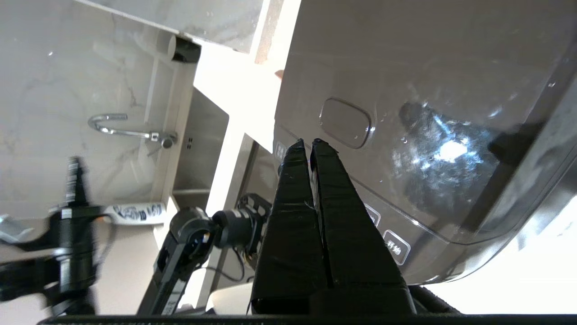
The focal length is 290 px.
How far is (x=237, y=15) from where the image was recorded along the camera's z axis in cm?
64.5

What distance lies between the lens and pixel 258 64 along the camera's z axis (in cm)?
71.2

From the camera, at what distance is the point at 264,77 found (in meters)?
0.68

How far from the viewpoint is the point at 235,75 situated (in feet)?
2.67

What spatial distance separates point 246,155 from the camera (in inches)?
33.14

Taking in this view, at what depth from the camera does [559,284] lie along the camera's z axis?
0.27 meters

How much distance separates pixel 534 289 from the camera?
281 millimetres

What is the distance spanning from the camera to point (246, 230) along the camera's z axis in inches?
25.40
